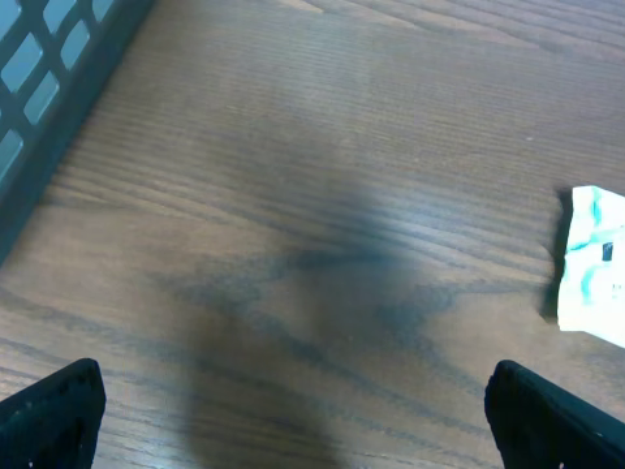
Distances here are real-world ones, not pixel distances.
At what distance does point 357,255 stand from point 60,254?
162 mm

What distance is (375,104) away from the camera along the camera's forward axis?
278 mm

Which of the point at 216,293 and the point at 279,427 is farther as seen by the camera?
the point at 216,293

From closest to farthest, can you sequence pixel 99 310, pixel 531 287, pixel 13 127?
pixel 13 127
pixel 99 310
pixel 531 287

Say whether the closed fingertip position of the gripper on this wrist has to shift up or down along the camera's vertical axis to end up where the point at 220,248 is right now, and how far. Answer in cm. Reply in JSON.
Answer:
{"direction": "up", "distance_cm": 2.6}

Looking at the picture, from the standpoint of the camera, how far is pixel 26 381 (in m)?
0.197

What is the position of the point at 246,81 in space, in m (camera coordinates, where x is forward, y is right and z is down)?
(0.277, -0.044, -0.101)

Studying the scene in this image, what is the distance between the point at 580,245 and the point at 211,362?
8.08 inches

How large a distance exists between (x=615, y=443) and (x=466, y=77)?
27.9 centimetres

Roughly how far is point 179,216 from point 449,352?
0.163m

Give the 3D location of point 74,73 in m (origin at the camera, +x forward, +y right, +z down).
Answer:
(0.219, -0.127, -0.086)

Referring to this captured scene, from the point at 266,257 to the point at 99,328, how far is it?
93 millimetres

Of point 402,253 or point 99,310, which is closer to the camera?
point 99,310

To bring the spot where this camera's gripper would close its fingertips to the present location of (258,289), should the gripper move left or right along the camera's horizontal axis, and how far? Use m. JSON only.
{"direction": "left", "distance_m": 0.023}

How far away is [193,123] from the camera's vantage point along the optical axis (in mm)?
261

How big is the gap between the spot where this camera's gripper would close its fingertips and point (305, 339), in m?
0.123

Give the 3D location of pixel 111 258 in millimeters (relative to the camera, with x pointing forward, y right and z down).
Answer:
(223, -109, 13)

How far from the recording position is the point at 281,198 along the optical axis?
0.246m

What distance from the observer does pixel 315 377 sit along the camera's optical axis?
210mm

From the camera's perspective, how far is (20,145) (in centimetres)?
19.3

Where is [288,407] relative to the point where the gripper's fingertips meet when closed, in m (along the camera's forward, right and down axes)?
(0.109, -0.006, 0.050)

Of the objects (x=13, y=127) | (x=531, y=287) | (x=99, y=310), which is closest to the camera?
(x=13, y=127)

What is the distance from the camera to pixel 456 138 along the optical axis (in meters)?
0.274

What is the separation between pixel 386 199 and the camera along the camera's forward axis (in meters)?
0.252

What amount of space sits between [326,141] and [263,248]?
0.264 ft

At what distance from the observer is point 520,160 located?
271 mm
